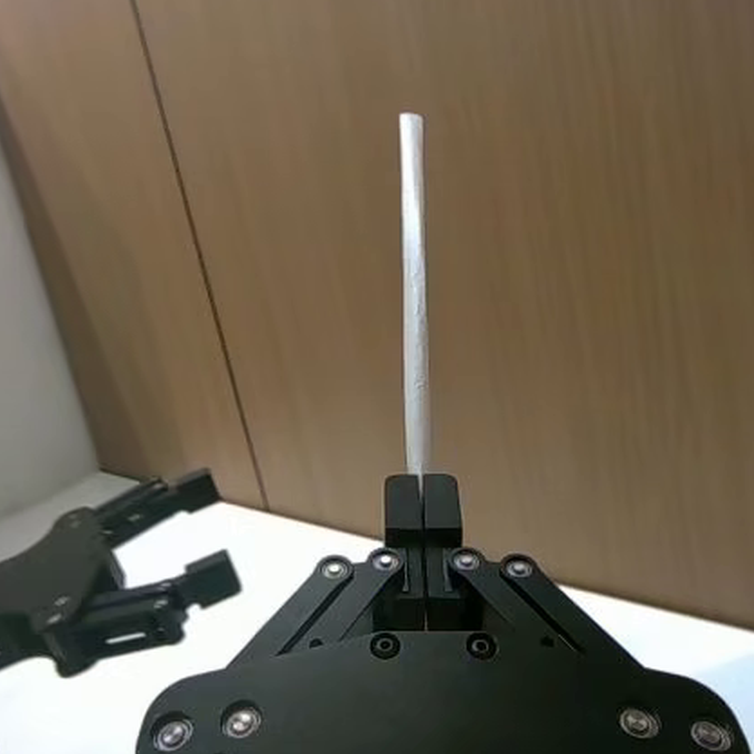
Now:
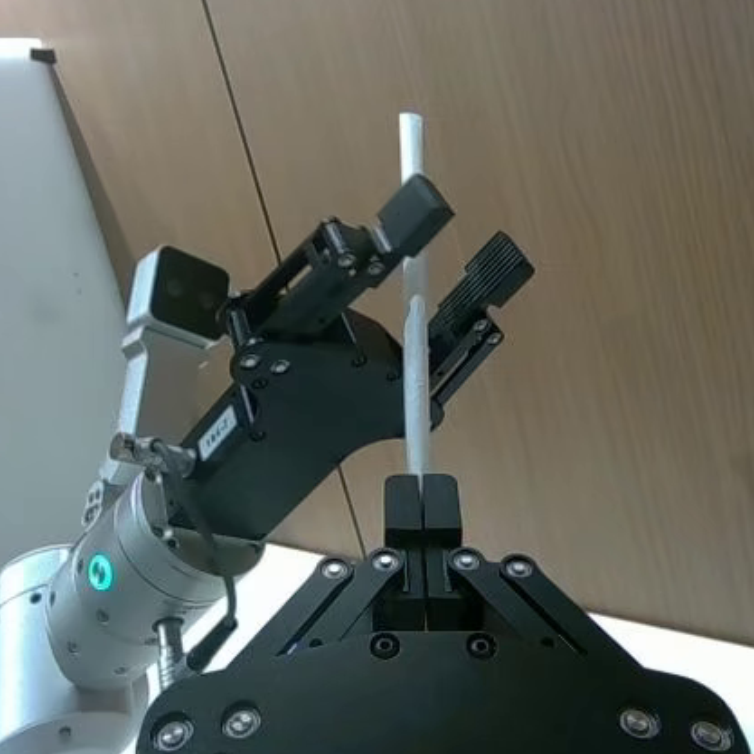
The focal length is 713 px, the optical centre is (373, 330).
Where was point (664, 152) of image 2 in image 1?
[559, 112]
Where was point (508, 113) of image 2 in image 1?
[413, 62]
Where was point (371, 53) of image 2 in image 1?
out of view
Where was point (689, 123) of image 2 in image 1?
[584, 84]
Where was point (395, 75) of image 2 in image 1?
[303, 14]
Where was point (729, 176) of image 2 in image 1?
[618, 139]
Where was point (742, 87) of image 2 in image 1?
[634, 50]
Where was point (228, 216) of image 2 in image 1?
[137, 154]
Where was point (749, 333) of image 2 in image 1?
[630, 297]
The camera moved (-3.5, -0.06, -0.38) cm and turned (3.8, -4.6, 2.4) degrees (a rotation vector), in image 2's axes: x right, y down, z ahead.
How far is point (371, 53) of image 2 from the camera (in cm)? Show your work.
Match in image 1: out of view, so can't triangulate
Depth ≈ 56.0 cm
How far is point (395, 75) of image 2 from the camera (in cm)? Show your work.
Match in image 1: (303, 14)
Lens distortion: small
With the camera's turn undone = (303, 14) rotated by (-3.8, 4.6, -2.4) degrees = (350, 72)
Parallax in x = 350 - 395 = -45 px
Pixels from centre = 350 - 373 = -23 px
Depth = (focal length * move right - pixels from centre * move ahead) / parallax = (713 * (-3.5) - (-23) * (-0.38)) / (-45) = (-2495.5 - 8.74) / (-45) = -2504.24 / (-45) = 55.6 cm
